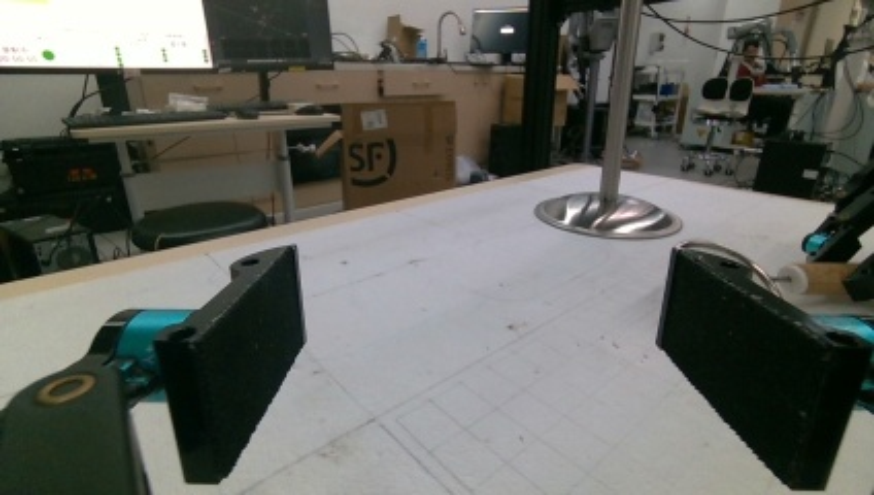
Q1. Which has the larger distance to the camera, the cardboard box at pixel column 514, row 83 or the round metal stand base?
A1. The cardboard box.

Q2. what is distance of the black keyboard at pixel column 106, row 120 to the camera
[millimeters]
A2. 1347 mm.

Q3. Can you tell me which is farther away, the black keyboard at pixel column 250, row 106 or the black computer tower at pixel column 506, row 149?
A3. The black computer tower.

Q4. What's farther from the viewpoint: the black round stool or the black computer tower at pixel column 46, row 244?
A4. The black computer tower.

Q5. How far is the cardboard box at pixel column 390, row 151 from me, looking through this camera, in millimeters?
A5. 1954 mm.

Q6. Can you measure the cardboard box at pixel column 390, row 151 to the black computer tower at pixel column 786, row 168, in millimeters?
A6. 2389 mm.

